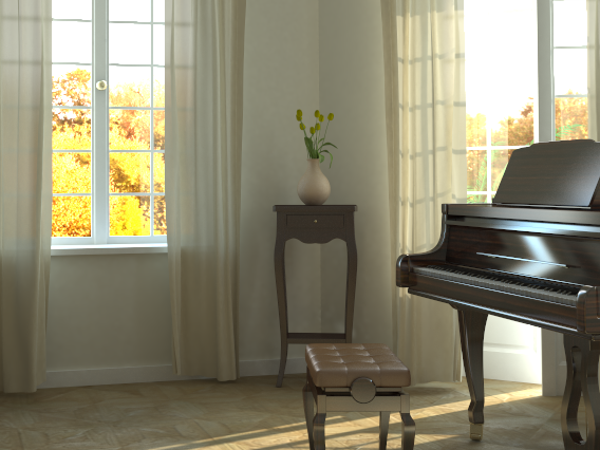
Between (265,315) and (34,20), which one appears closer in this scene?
(34,20)

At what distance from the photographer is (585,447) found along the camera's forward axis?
4.11 meters

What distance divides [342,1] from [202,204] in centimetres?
166

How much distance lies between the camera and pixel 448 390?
19.2 feet

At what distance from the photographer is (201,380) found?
19.8 ft

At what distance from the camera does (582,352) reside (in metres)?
4.10

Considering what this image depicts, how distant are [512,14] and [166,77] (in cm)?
225

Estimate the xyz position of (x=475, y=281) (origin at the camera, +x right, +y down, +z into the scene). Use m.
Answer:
(0.74, 0.24, 4.06)

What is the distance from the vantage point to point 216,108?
5.86 meters

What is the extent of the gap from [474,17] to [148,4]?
2.17 m

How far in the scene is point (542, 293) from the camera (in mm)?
3602

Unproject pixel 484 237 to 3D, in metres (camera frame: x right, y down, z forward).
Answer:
(0.84, 0.05, 4.37)

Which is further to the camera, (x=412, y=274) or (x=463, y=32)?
(x=463, y=32)

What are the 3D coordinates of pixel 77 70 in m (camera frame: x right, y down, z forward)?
(-1.47, -1.02, 6.08)

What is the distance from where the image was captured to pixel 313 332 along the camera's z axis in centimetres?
635

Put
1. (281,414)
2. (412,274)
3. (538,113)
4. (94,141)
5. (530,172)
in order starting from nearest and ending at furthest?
(530,172), (412,274), (281,414), (538,113), (94,141)

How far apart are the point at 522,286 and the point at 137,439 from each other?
2048 mm

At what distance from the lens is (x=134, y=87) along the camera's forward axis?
20.4ft

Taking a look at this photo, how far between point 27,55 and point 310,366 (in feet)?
9.28

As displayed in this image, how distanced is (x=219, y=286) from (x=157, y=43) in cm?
171

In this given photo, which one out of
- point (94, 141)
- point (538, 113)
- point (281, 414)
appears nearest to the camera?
point (281, 414)

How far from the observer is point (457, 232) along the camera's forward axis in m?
4.61

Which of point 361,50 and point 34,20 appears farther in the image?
point 361,50
